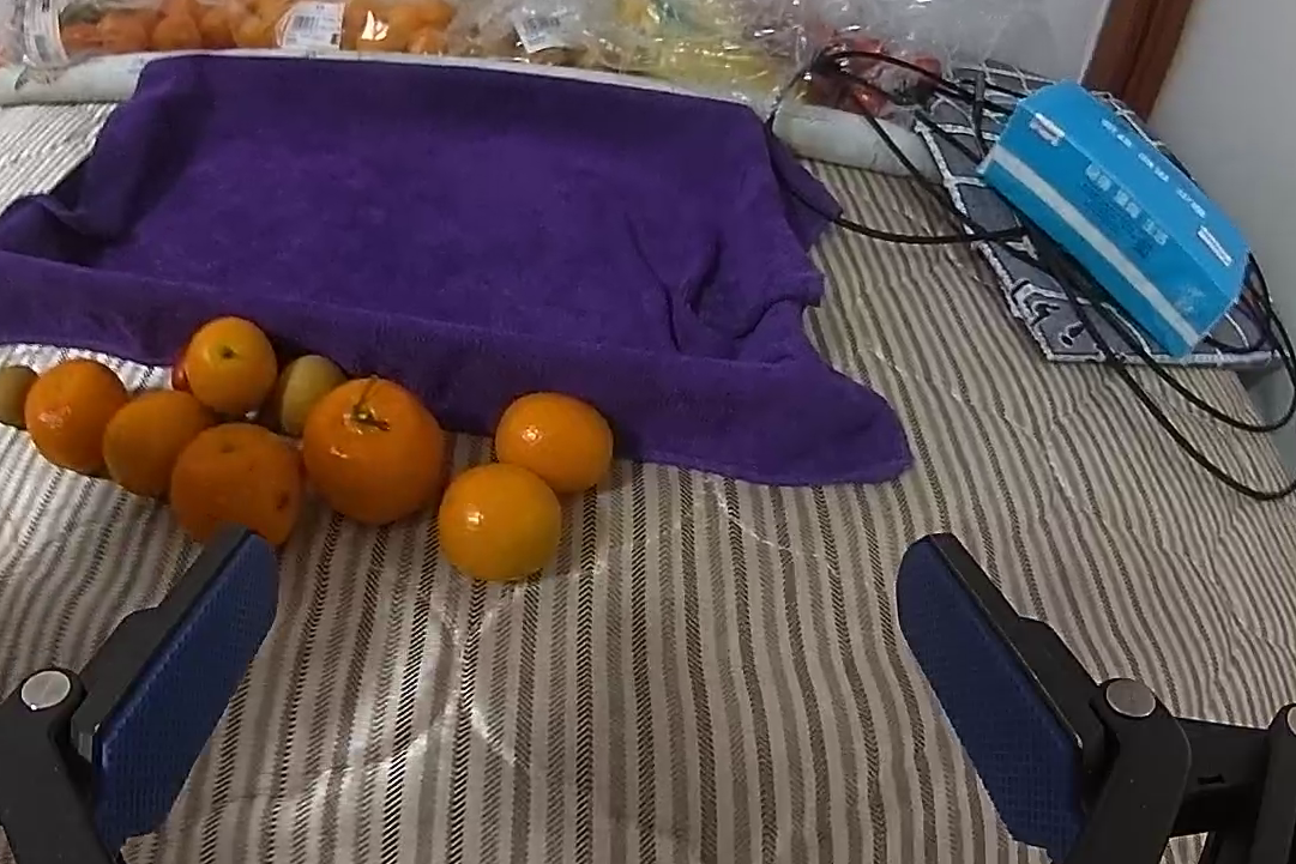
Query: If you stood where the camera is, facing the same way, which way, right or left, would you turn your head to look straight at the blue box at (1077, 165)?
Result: right
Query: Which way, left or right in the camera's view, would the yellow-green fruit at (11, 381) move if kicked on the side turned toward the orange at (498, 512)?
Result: left
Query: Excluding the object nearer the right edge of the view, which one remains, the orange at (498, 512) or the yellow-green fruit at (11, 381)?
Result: the yellow-green fruit
